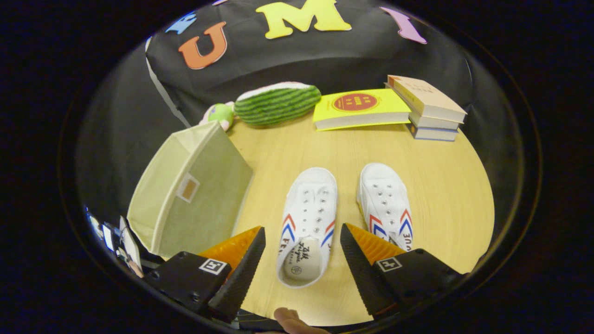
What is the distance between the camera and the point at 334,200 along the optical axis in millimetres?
233

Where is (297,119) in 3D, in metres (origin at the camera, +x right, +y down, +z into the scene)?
(-0.012, -0.190, 0.482)

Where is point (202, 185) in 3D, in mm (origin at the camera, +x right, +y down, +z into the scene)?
(-162, 31, 204)

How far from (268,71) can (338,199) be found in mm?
664

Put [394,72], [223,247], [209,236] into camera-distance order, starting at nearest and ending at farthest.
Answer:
[223,247], [209,236], [394,72]

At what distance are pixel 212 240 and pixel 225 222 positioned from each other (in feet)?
0.18

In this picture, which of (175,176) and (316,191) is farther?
(175,176)

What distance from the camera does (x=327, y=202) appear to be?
0.23 m

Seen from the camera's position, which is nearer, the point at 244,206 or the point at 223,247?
the point at 223,247

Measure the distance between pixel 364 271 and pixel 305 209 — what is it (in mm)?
161

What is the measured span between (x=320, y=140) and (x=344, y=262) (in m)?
0.33

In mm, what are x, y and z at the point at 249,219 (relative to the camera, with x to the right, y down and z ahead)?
(-105, 118, 277)

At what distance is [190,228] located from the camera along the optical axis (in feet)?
0.55

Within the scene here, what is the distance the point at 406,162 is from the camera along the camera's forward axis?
0.28 metres

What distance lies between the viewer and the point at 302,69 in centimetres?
51.1

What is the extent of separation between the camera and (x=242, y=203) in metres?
0.30

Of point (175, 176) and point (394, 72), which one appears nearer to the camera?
point (175, 176)

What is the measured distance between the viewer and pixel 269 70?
20.41 inches

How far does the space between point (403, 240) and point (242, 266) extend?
0.678 feet

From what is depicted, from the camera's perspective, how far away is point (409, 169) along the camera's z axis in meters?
0.27

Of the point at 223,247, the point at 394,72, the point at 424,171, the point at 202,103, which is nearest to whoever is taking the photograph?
the point at 223,247

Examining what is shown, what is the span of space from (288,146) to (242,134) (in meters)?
0.22

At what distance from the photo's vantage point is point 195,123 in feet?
2.67
